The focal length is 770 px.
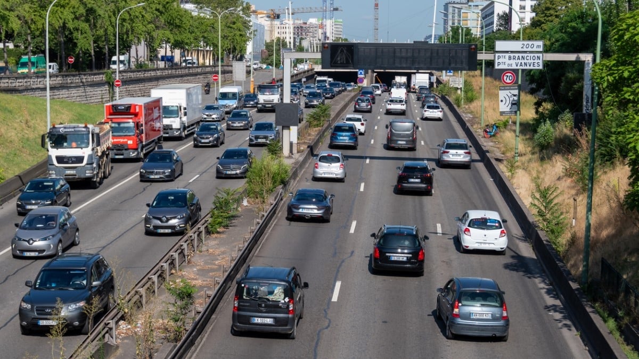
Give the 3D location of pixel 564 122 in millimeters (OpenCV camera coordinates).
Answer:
(16398, -3846, 51312)

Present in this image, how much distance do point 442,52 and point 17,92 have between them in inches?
1200

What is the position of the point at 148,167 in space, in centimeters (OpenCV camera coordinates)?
(-884, -63, 3975)

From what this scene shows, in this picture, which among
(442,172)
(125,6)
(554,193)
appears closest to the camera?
(554,193)

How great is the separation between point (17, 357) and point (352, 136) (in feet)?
121

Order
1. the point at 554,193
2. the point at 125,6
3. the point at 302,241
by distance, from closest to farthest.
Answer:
the point at 302,241, the point at 554,193, the point at 125,6

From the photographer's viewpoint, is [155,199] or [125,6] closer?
[155,199]

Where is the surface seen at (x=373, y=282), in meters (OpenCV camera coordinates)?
(1.73, 3.30, 24.52)

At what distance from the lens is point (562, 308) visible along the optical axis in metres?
22.3

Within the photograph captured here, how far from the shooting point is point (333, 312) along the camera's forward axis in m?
21.2

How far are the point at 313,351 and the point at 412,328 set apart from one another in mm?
3298

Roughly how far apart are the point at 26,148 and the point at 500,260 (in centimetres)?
3136

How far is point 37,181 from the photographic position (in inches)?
1308

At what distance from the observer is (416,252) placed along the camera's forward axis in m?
24.7

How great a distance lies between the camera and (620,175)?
3631 cm

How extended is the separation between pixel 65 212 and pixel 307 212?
9.81m

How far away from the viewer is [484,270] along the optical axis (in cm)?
2627

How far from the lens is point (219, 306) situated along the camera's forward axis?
829 inches

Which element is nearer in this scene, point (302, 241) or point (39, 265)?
point (39, 265)

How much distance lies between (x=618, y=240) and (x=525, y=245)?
3.44m

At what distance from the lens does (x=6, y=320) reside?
19516 millimetres

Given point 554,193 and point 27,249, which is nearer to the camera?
point 27,249

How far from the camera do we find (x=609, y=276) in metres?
22.9
